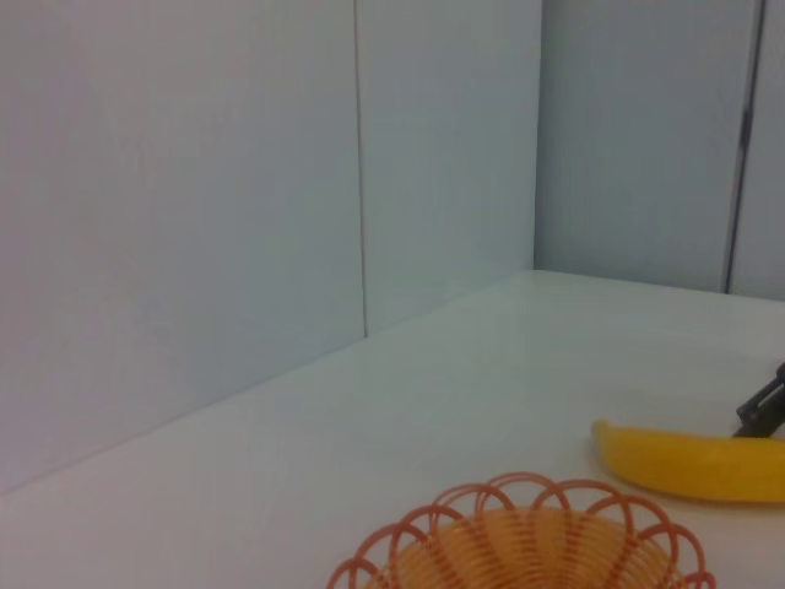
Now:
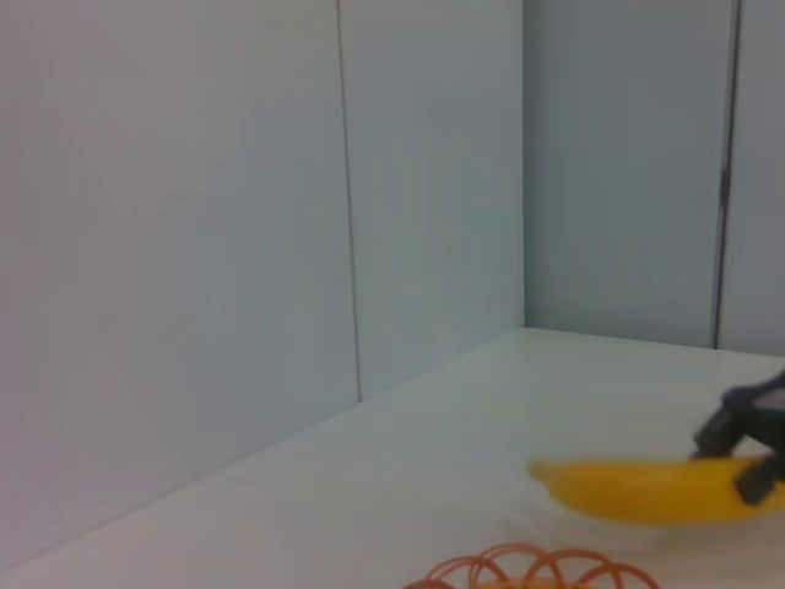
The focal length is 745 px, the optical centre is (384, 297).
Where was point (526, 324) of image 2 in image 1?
[535, 265]
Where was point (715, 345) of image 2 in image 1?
[727, 288]
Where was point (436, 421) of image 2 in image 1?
[442, 358]
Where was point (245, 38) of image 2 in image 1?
out of view
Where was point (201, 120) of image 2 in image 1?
[207, 40]
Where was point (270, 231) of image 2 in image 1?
[278, 160]
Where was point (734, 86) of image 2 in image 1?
[760, 21]
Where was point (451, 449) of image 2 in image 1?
[458, 386]
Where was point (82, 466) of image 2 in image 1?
[88, 392]
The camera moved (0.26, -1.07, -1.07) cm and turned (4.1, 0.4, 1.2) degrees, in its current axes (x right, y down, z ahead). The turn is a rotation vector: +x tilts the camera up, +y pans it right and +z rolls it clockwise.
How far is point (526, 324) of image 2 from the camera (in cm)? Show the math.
In image 1: (535, 265)
Lens distortion: small
With the camera's turn undone = (535, 265) rotated by (-4.1, -0.4, -1.2) degrees = (529, 315)
Parallax in y = 315 - 324 = -9 px, too small to triangulate
Depth by eye ~ 113.7 cm
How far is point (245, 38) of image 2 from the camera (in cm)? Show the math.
In image 1: out of view, so can't triangulate
Depth by eye ~ 62.7 cm
